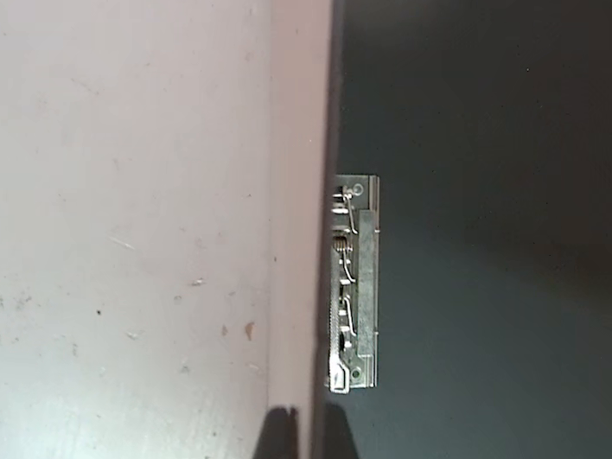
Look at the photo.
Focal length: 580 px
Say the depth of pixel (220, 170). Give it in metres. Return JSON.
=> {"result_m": 0.288}
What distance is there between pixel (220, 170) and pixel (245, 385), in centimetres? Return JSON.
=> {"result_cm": 10.0}
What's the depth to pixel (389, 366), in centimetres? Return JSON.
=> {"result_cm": 31.6}
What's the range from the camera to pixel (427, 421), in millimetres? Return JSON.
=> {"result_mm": 324}
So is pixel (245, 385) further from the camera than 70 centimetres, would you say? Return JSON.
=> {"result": false}
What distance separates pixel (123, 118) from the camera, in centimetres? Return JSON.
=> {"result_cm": 27.7}
